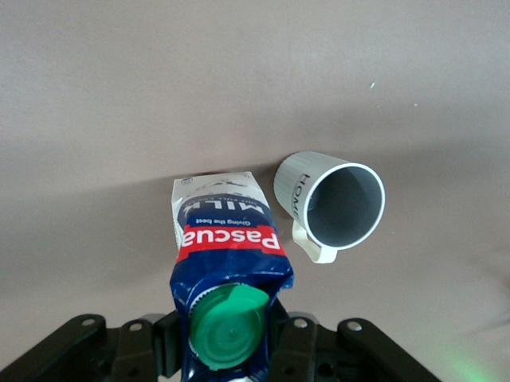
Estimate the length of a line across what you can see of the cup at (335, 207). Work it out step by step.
Physical span ≈ 11.4 cm
Opposite edges: (298, 153), (359, 242)
Span in pixels = √((359 - 298)² + (242 - 153)²) = 108 px
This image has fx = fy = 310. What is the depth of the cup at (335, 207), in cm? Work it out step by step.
Depth = focal length · physical span / span in pixels = 310 · 11.4 / 108 = 32.7 cm
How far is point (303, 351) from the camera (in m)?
0.097
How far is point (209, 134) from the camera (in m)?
0.322
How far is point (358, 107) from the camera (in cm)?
35.7
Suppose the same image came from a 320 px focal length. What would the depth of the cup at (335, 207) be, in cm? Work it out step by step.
Depth = focal length · physical span / span in pixels = 320 · 11.4 / 108 = 33.8 cm
